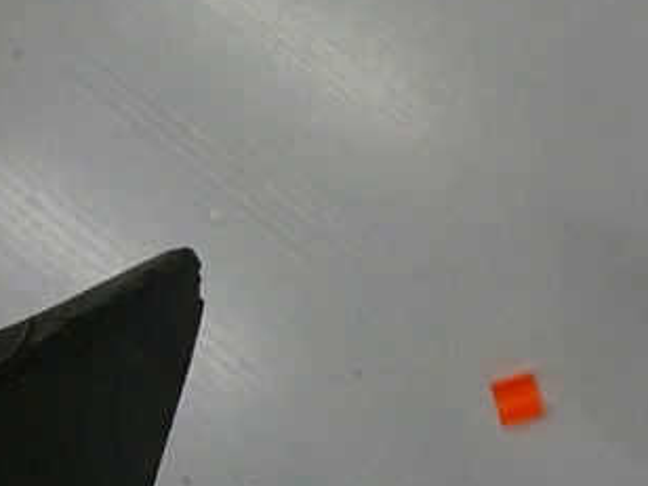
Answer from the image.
Question: What's the distance to the spot at pixel (428, 221) from the camera position in centimetres? Tell me briefly.
Answer: Depth: 31.5 centimeters.

Question: Estimate the camera's range to the spot at pixel (569, 177). Answer in centimetres. Answer in a sentence.
Answer: The depth is 30.3 centimeters.

Question: How far away from the viewer does the spot at pixel (234, 341) sit in centimetres? Tell me briefly.
Answer: 33.0 centimeters.

Question: What's the depth to the spot at pixel (232, 379) in centimetres? Answer in a sentence.
Answer: I'd estimate 33.0 centimeters.

Question: Of the spot at pixel (524, 362) and the spot at pixel (68, 108), which is a longer way from the camera? Tell me briefly.
Answer: The spot at pixel (68, 108), by depth.

